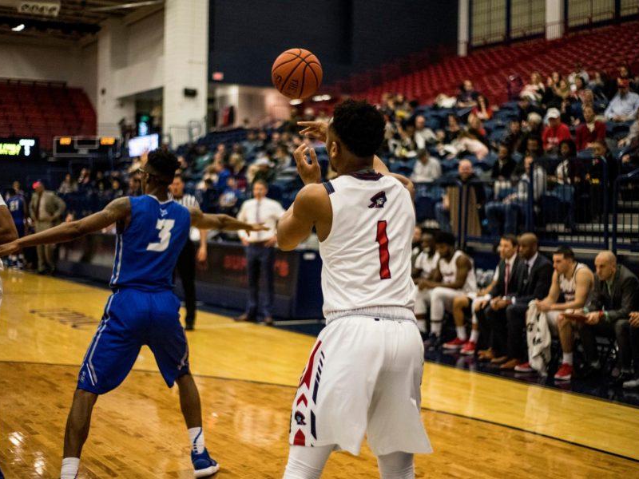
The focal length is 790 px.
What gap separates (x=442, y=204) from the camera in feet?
34.6

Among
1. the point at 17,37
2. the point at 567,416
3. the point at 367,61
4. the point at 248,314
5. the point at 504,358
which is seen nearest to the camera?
the point at 567,416

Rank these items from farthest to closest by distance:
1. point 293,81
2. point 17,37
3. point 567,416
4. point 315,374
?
point 17,37
point 567,416
point 293,81
point 315,374

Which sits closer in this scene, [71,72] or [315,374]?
[315,374]

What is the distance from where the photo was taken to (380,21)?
2744 centimetres

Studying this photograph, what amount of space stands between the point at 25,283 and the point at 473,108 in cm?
966

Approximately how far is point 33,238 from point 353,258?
5.45 ft

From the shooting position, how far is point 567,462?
16.1ft

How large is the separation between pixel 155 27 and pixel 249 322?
712 inches

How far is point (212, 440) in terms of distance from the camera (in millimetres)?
5171

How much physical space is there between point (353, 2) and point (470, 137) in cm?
1544

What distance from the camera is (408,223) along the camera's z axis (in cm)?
301

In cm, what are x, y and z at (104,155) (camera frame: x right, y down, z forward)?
(-699, -274, 2543)

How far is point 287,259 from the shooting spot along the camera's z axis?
11.1 m

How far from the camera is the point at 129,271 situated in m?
4.19

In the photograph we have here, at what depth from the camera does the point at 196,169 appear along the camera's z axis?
69.1ft

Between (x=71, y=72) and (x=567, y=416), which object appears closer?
(x=567, y=416)

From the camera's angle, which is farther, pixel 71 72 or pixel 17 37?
pixel 71 72

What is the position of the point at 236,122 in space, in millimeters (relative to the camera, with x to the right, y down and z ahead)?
(-3019, -4273, 28681)

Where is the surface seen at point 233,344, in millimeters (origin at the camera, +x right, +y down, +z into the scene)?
(-992, 1214, 9076)

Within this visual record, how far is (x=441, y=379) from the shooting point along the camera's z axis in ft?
24.3

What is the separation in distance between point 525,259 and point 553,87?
7.69 meters

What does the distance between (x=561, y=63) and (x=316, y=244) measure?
10954mm
